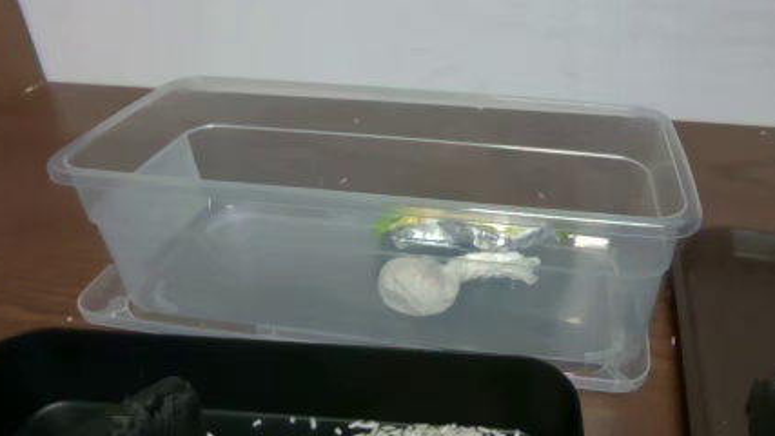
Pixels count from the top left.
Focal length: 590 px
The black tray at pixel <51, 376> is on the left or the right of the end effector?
left
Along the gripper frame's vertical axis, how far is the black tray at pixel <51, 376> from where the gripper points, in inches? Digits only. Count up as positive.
-5.2
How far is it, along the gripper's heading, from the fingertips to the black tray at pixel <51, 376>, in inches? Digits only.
5.8
